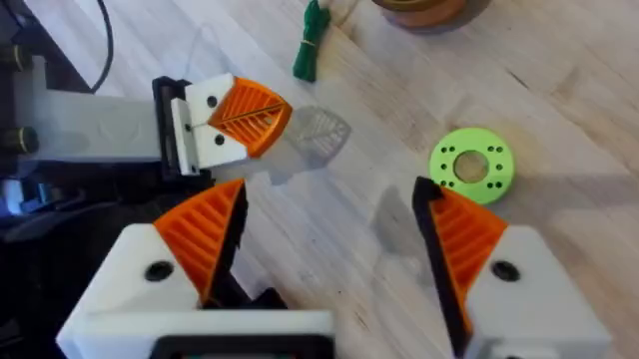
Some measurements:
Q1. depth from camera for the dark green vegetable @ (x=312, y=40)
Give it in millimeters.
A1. 473

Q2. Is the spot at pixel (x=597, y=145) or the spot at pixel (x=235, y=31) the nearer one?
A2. spot at pixel (x=597, y=145)

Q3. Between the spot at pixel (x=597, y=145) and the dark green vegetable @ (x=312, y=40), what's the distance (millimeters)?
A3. 345

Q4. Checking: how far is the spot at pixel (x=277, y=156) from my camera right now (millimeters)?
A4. 512

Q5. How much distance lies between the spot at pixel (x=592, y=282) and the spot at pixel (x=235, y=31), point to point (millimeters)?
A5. 546

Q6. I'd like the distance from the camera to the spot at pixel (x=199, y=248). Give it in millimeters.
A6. 178

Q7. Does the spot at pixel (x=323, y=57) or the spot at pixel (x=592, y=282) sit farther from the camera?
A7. spot at pixel (x=323, y=57)

